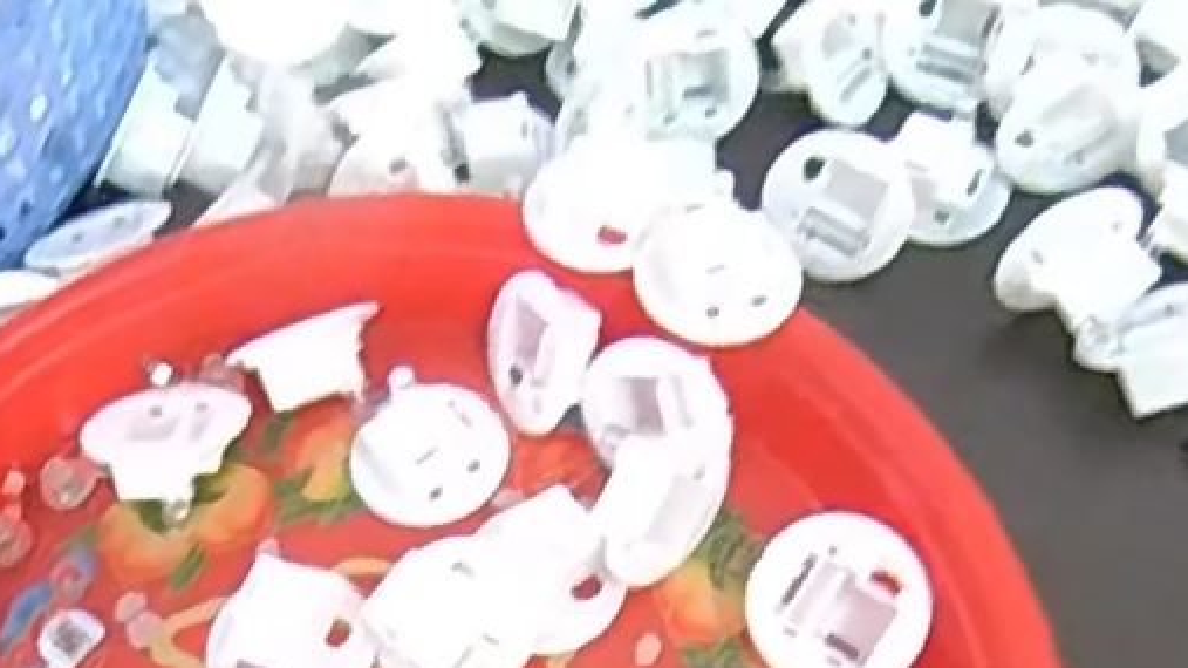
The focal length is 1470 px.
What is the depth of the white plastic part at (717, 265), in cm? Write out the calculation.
Edge pixels: (632, 274), (803, 275)
Real size ~ 3.5 cm
Apparent size = sqrt((803 - 632)**2 + (275 - 274)**2) = 171 px
Depth = focal length * real size / apparent size = 1470 * 3.5 / 171 = 30.1 cm
